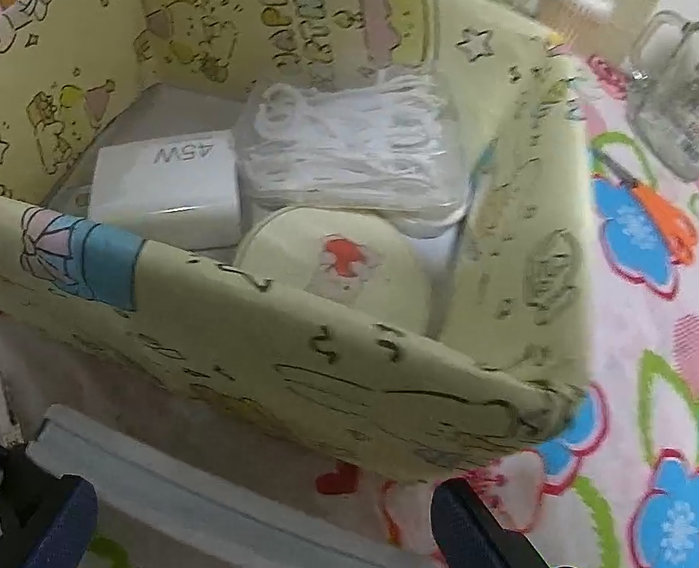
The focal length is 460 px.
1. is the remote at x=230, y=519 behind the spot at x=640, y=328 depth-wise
No
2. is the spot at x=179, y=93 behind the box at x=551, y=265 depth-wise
Yes
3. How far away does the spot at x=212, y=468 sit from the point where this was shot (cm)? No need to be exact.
I'd estimate 14 cm.
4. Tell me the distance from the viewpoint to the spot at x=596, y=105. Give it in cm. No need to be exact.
31 cm or so.
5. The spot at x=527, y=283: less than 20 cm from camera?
Yes
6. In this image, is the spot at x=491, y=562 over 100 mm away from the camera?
No
